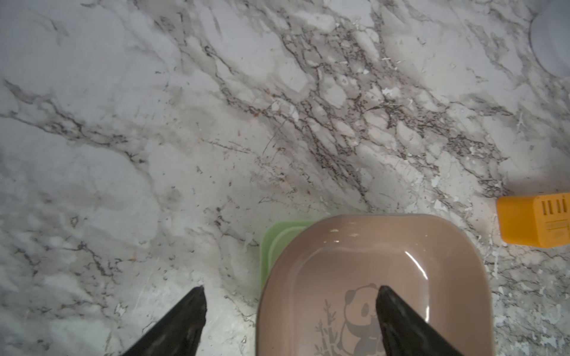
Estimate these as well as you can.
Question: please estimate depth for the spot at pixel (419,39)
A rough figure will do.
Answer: 22 centimetres.

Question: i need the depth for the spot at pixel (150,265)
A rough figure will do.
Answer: 14 centimetres.

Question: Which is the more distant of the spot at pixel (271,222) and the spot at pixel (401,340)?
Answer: The spot at pixel (271,222).

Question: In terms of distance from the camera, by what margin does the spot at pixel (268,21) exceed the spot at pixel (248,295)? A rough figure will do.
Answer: 3 centimetres.

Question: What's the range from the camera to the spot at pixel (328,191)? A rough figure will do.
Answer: 18 centimetres.

